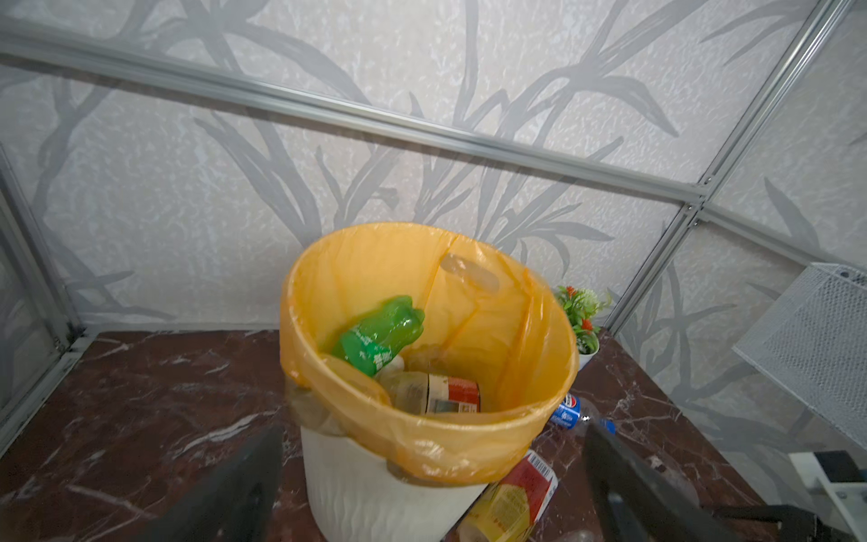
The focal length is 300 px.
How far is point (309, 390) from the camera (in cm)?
22.4
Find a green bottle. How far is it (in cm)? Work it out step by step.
Pixel: (375, 341)
Edge pixels: (365, 318), (396, 354)
Size in the image = sqrt((396 - 365)^2 + (354 - 318)^2) = 48 px
Real size ≈ 5.7 cm
Depth = focal length * real size / size in the image = 300 * 5.7 / 48 = 35.6 cm
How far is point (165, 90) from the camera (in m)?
0.39
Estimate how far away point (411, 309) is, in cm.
41.2
